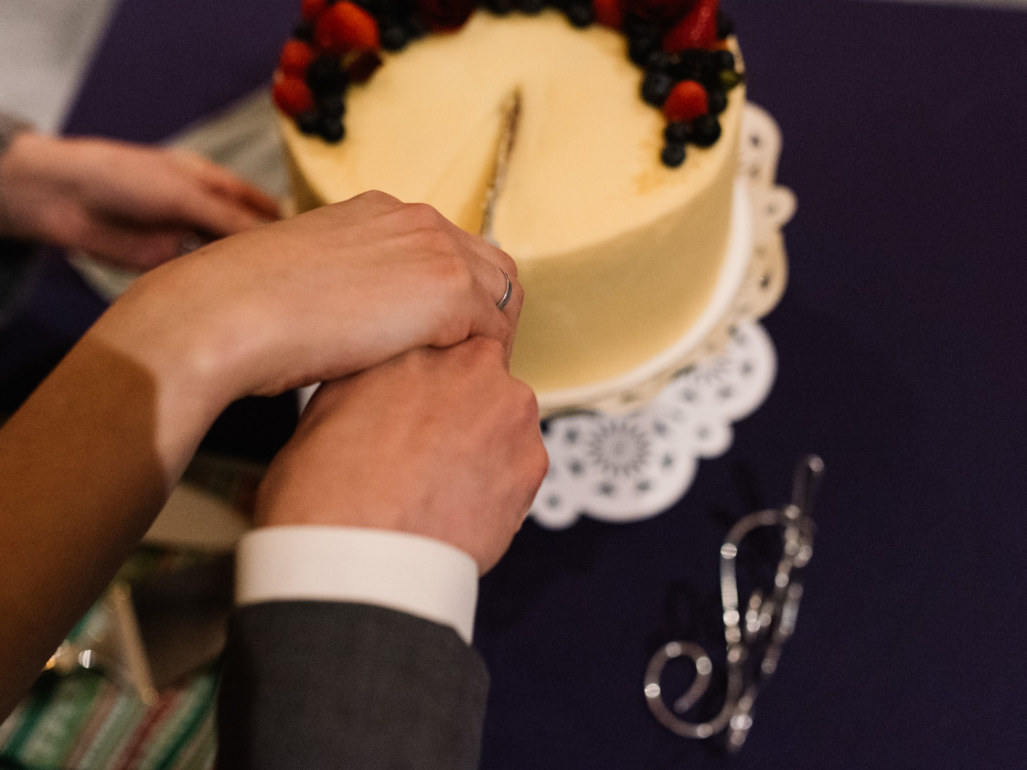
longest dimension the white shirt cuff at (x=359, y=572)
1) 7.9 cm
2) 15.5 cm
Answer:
1
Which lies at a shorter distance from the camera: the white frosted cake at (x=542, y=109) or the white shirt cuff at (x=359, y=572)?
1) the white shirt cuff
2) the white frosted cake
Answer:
1
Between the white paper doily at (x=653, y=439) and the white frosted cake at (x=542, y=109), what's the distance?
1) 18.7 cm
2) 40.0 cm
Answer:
1
